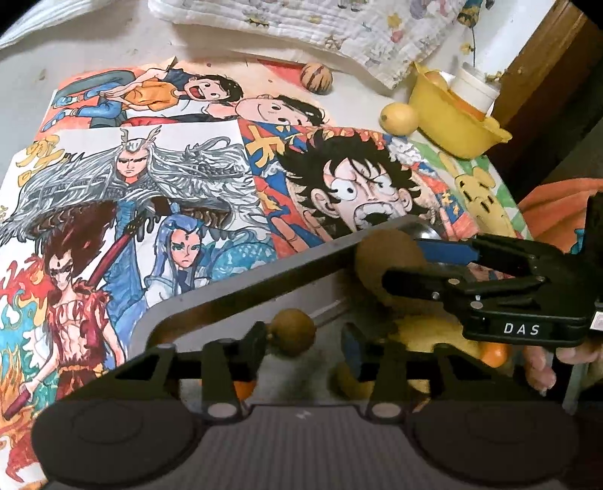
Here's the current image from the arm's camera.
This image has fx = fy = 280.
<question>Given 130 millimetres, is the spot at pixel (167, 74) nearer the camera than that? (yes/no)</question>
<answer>no</answer>
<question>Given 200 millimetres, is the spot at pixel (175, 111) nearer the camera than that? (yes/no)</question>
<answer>no</answer>
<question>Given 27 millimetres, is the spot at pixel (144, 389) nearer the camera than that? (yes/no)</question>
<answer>no</answer>
